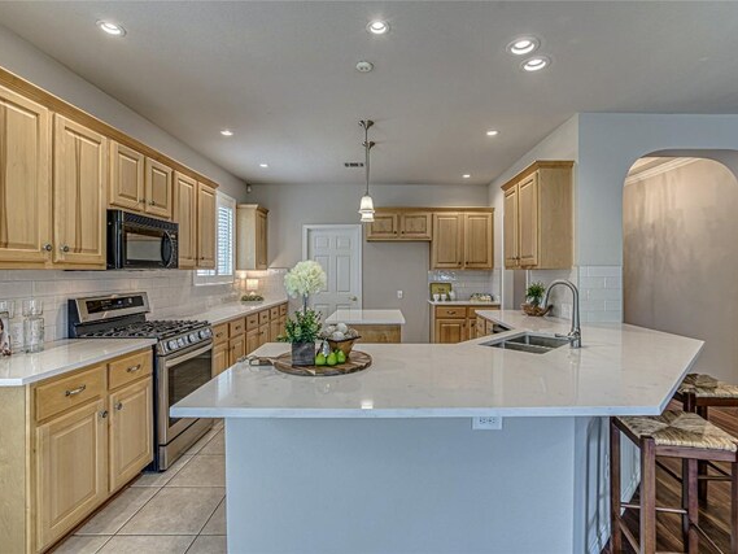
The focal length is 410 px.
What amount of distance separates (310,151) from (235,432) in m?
3.68

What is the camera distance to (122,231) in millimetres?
2866

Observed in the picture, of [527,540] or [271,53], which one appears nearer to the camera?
[527,540]

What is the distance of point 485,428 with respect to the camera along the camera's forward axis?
66.1 inches

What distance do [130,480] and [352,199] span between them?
15.8 feet

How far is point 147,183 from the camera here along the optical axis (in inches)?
127

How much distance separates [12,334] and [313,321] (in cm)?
182

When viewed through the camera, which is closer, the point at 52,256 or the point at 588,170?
the point at 52,256

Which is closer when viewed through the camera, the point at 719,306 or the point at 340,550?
the point at 340,550

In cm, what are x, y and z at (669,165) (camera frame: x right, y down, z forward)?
(370, -137, 482)

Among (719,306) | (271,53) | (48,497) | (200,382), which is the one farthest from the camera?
(719,306)

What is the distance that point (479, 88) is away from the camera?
3020 mm

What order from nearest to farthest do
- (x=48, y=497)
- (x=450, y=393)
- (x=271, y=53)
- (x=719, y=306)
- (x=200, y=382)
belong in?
(x=450, y=393) < (x=48, y=497) < (x=271, y=53) < (x=200, y=382) < (x=719, y=306)

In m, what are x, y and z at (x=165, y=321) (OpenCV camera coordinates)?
(-1.85, 0.40, 3.80)

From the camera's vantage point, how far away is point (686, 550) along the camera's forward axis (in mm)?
1725

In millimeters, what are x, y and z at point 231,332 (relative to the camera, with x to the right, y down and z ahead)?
(-1428, 582, 4307)

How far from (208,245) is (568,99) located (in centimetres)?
367

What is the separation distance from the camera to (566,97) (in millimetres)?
3153

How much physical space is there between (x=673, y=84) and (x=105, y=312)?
455 centimetres

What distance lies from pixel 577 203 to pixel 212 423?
12.6 ft

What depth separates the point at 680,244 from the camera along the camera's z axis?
187 inches

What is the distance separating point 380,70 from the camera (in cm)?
277

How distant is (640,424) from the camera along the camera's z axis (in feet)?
5.82
